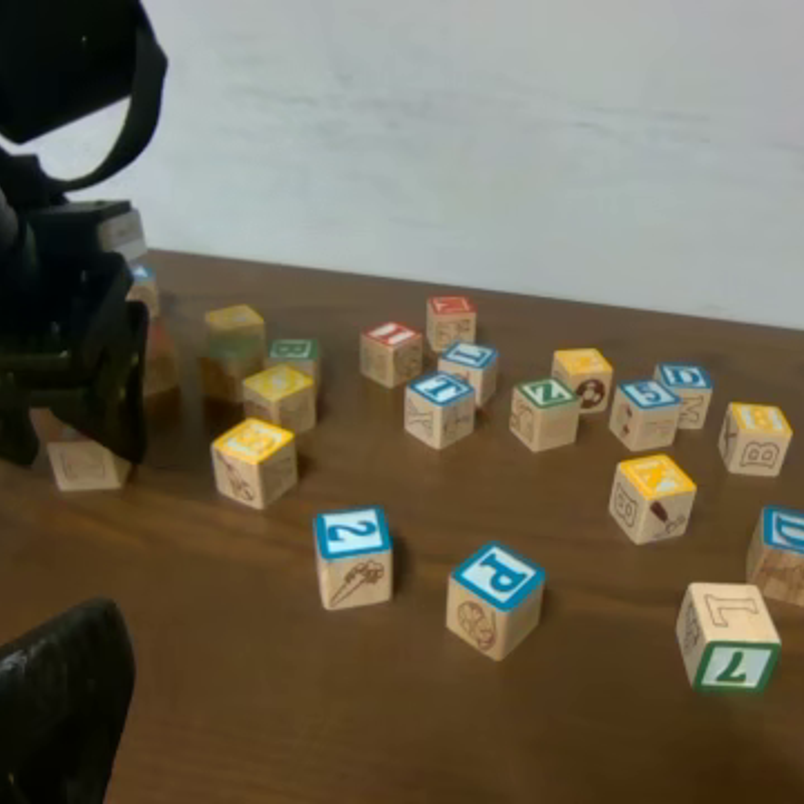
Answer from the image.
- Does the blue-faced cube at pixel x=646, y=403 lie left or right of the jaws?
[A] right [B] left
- [A] right
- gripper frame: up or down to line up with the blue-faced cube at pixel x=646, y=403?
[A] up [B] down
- [B] down
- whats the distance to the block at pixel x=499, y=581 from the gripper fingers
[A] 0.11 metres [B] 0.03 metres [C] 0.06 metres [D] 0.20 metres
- [D] 0.20 metres
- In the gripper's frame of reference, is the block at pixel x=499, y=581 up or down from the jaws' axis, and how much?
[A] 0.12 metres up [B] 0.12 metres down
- [B] 0.12 metres down
